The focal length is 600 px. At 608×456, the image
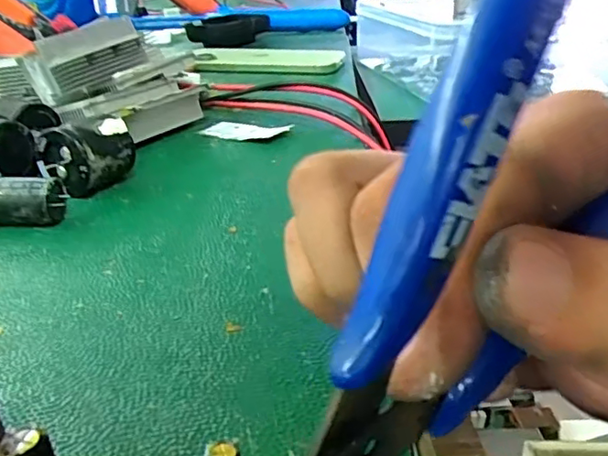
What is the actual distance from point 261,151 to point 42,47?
12.4cm

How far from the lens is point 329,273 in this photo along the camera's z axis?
0.13m

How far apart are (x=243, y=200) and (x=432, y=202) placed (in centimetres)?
17.3

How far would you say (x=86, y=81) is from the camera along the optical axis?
1.019ft

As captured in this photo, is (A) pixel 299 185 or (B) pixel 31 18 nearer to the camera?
(A) pixel 299 185

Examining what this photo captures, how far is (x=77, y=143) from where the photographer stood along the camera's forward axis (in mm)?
250

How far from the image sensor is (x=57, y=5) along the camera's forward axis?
0.47 meters

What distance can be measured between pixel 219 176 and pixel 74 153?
0.07 m

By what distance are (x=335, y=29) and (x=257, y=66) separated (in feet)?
0.90

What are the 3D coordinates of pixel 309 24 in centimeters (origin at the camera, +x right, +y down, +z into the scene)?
(0.7, -25.2, 73.8)

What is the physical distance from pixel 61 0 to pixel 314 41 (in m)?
0.30

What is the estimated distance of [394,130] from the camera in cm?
40.7

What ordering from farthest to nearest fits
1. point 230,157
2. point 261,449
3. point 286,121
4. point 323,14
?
point 323,14 > point 286,121 > point 230,157 > point 261,449

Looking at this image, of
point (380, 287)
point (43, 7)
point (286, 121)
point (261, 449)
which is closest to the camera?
point (380, 287)

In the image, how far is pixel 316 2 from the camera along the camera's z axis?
1636 millimetres

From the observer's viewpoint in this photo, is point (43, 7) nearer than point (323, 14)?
Yes

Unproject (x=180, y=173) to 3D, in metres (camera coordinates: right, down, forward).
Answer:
(-0.059, -0.026, 0.287)

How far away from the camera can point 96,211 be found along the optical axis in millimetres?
249

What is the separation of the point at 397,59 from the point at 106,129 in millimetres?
359

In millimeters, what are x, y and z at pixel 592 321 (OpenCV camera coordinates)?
(47, 15, 97)

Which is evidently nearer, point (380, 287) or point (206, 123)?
point (380, 287)

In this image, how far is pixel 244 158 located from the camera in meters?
0.30

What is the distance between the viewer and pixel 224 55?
0.53 meters
